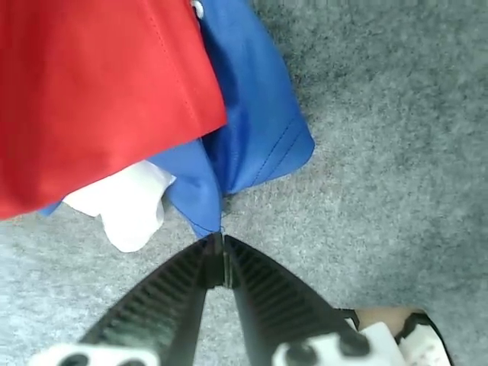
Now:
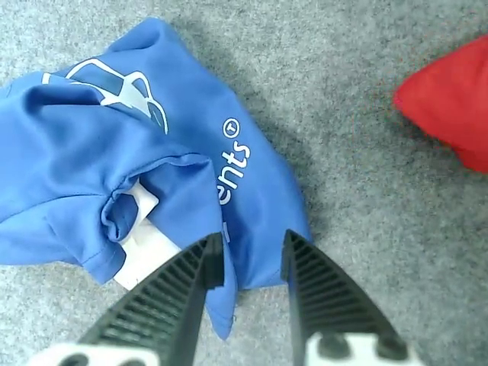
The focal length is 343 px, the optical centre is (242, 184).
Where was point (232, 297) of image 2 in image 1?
[217, 208]
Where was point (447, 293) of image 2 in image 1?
[464, 162]
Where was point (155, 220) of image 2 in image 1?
hidden
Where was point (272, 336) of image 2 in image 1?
[268, 242]
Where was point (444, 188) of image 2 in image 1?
[463, 33]
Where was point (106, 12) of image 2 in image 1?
out of view
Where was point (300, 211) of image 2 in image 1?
[287, 85]
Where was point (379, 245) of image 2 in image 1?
[384, 118]
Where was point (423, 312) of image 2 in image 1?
[436, 188]
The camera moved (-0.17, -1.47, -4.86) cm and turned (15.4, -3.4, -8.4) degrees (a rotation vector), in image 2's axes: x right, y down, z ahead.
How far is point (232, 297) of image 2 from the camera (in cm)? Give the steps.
Same point in image 1: (217, 208)
Lens distortion: small
Without the rotation = (217, 208) rotated by (-15.4, 3.4, 8.4) degrees = (226, 302)
Disparity in x = 226 - 232 = -6 px, too small to triangulate
Estimated depth ≈ 21.6 cm
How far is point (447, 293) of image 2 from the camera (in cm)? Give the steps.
Same point in image 1: (464, 162)
Lens distortion: small
Without the rotation = (464, 162) rotated by (-15.4, 3.4, 8.4) degrees = (496, 293)
Disparity in x = 496 - 447 = 49 px
Pixels from centre = 496 - 242 = 254 px
Depth = (focal length × move right - pixels from centre × move ahead) / disparity = (343 × (-0.17) - 254 × (-4.86)) / 49 = (-58.31 - (-1234.44)) / 49 = 1176.13 / 49 = 24.0 cm
